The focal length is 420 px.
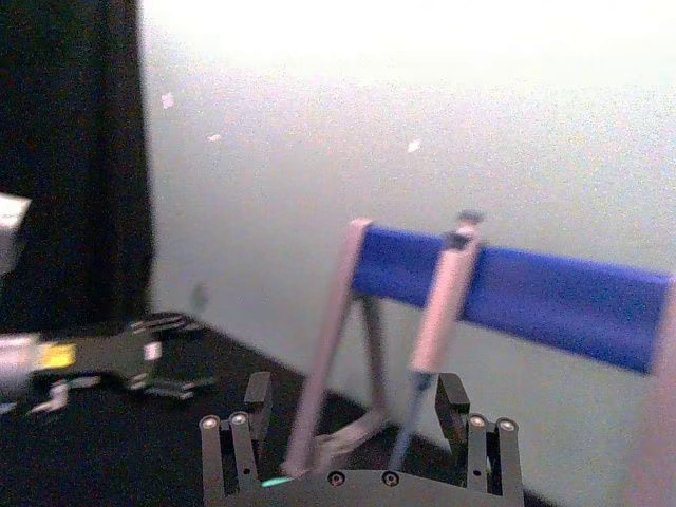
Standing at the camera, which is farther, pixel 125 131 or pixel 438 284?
pixel 125 131

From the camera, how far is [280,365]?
2.265ft

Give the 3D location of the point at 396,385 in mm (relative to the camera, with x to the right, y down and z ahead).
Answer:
(81, 173, 548)

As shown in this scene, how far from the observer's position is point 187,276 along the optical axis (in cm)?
89.3

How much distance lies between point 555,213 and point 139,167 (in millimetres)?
859

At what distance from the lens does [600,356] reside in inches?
11.11

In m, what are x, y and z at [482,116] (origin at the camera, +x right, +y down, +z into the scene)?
(0.158, -0.148, 0.446)

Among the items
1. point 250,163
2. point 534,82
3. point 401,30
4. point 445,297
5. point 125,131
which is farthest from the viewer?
point 125,131

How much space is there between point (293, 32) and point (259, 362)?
52.3 centimetres

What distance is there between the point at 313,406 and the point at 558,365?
0.251 m

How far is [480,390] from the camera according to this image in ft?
1.553

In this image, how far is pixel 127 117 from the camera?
2.985ft

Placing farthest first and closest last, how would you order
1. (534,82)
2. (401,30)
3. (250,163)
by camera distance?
(250,163)
(401,30)
(534,82)

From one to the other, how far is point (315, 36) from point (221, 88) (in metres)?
0.240

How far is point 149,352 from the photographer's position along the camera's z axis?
0.394m

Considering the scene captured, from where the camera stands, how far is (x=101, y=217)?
0.939 meters

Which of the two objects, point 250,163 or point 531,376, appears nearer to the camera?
point 531,376

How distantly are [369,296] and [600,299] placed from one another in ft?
0.759

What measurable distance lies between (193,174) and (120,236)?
0.800 ft

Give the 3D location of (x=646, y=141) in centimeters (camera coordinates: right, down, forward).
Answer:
(26.8, -9.7, 35.5)

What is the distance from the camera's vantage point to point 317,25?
0.588 m

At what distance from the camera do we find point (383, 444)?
0.500 meters
